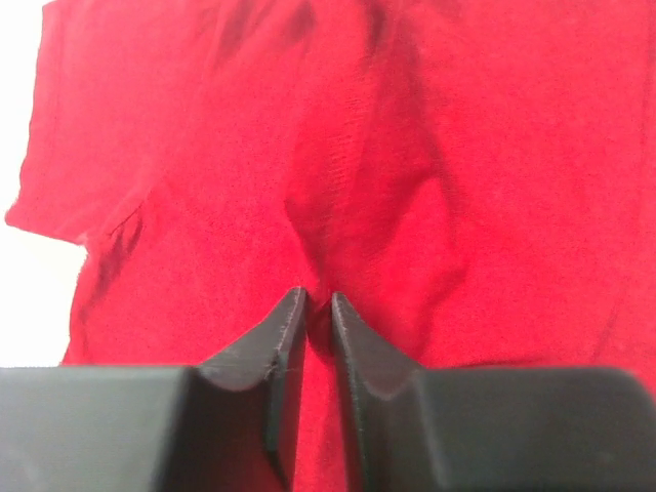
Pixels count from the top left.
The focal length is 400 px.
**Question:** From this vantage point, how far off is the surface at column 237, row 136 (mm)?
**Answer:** 228 millimeters

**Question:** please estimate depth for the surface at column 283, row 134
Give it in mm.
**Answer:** 216 millimeters

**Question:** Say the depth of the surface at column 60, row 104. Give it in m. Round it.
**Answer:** 0.29 meters

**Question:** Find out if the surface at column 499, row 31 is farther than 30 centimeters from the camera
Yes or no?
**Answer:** no

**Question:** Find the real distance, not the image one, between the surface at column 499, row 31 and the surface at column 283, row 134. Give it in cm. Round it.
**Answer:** 11 centimeters

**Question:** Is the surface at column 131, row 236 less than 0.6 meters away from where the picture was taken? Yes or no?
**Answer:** yes

